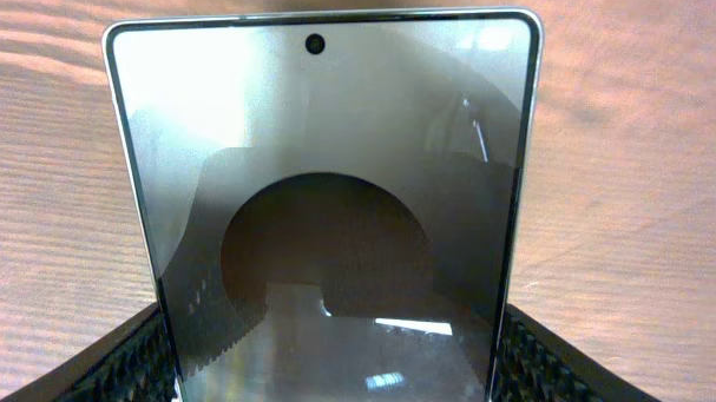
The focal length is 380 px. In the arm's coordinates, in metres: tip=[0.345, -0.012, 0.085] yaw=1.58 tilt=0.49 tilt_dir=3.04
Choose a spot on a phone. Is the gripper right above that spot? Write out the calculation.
Phone: pixel (323, 126)
Where the gripper would land: (337, 326)
Gap right in the image ≈ -0.004 m
Gap up in the image ≈ 0.044 m
Image right, in the arm's axes = (cos(yaw), sin(yaw)) = (cos(1.58), sin(1.58)) = (-0.009, 1.000)
Image up, in the arm's axes = (-sin(yaw), cos(yaw)) = (-1.000, -0.009)
Move = gap right * image right + gap up * image up = -0.004 * (-0.009, 1.000) + 0.044 * (-1.000, -0.009) = (-0.044, -0.004) m
Target = tip + move = (0.345, -0.012) + (-0.044, -0.004) = (0.301, -0.016) m
Distance to move = sqrt((-0.044)^2 + (-0.004)^2) = 0.044 m
Lined up (within 0.02 m)? 0.044 >= 0.02, so no
